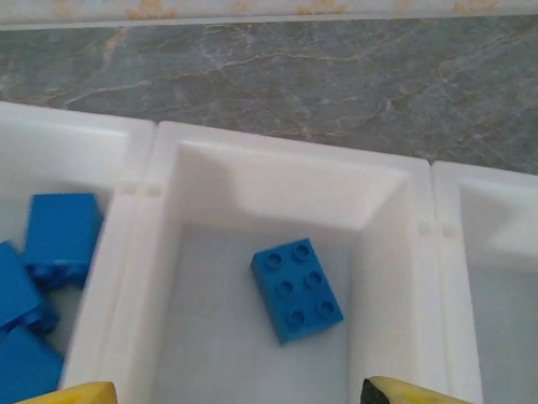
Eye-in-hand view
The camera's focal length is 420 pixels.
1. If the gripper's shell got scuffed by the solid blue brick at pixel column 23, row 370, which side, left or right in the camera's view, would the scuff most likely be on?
left
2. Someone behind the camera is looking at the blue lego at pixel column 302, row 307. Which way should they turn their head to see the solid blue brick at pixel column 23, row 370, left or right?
left
